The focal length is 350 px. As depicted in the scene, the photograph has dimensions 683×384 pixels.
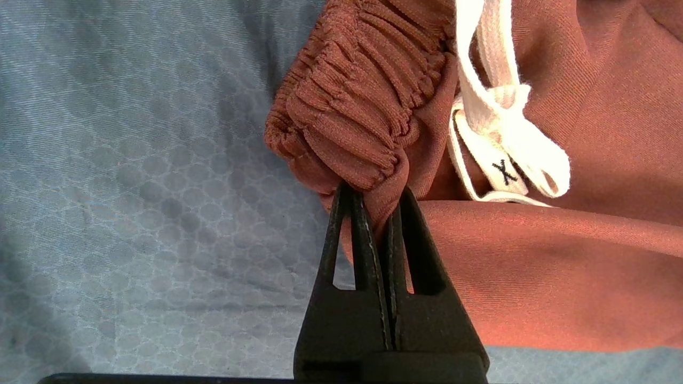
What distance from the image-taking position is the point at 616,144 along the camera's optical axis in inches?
7.10

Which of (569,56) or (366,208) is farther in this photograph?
(569,56)

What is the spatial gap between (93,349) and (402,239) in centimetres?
11.9

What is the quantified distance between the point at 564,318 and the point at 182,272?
0.595 ft

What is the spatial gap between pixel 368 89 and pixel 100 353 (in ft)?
0.439

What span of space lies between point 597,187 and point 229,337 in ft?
0.648

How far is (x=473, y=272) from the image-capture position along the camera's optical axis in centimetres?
15.4

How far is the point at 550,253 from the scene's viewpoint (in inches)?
6.50

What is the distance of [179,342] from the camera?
0.126 m

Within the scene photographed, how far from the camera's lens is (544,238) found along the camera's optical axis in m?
0.161

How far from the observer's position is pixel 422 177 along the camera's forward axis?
4.91 inches

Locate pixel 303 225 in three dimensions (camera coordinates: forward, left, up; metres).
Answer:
(0.137, 0.015, -0.012)

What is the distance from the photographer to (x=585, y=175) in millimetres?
181

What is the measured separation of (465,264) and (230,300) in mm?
99

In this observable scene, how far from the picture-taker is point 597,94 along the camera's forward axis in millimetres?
169

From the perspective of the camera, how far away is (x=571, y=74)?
153 millimetres

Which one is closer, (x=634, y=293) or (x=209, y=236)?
(x=209, y=236)

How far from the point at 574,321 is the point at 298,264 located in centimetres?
15.0

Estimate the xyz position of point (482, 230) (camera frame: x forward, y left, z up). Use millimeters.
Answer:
(149, -60, -15)

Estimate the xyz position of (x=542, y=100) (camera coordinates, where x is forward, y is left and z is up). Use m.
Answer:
(0.156, -0.091, 0.043)
